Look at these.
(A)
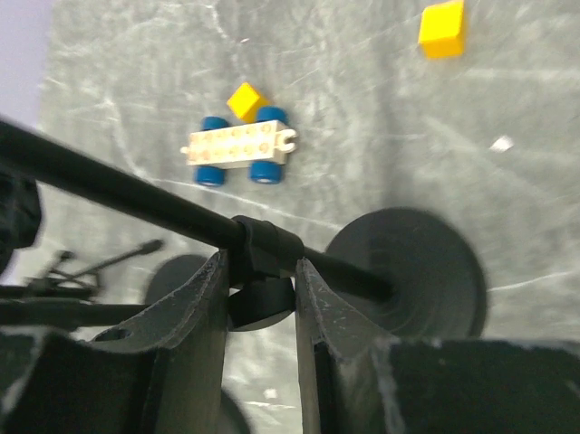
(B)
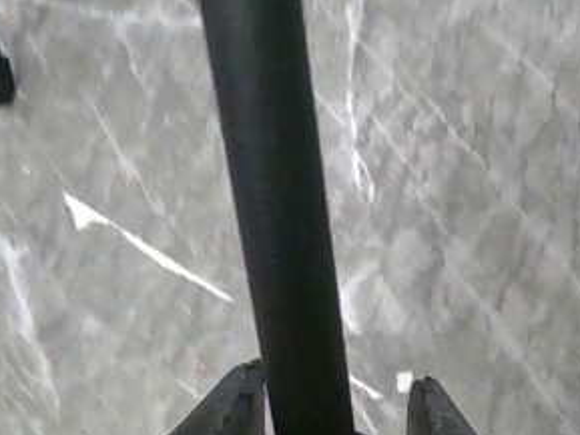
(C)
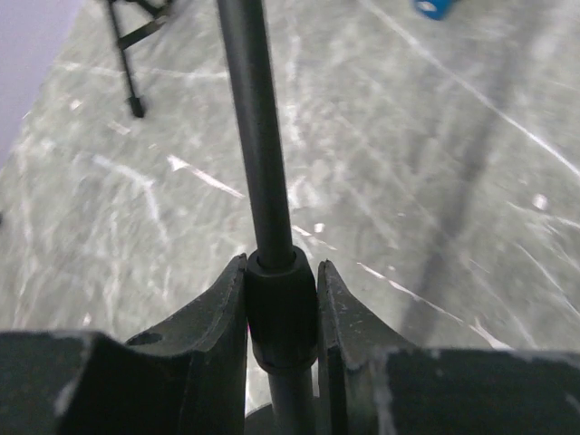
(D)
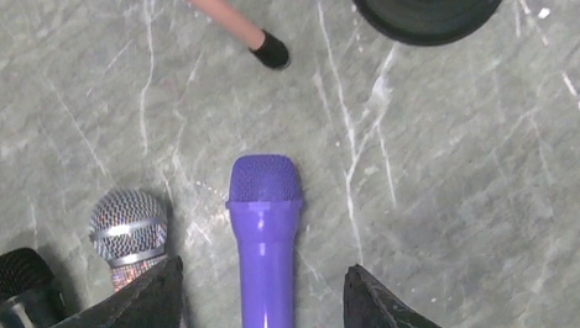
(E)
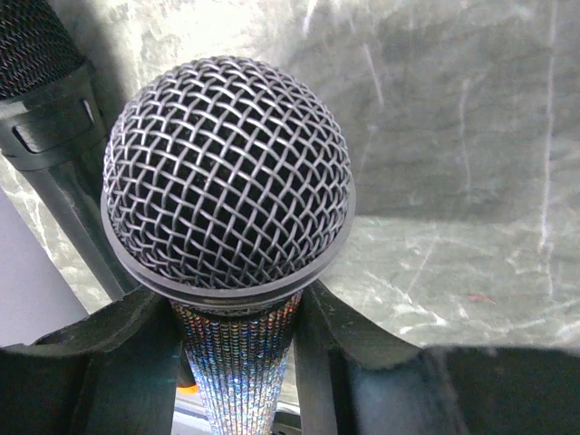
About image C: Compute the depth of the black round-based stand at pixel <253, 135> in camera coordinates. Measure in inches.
4.0 in.
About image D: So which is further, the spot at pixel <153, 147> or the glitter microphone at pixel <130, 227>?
The spot at pixel <153, 147>.
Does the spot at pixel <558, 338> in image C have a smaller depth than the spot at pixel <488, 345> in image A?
No.
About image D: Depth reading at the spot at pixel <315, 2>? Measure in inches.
15.2 in.
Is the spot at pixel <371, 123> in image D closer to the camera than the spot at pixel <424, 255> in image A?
No.
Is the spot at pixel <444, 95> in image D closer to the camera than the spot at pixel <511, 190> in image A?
No.
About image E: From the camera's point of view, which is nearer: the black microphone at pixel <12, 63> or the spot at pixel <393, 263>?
The black microphone at pixel <12, 63>.
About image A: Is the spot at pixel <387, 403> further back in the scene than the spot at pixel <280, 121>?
No.
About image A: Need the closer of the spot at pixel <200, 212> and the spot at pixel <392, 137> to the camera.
The spot at pixel <200, 212>.
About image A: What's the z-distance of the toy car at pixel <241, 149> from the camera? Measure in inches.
13.0 in.
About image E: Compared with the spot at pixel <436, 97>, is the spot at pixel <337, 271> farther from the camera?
Yes.
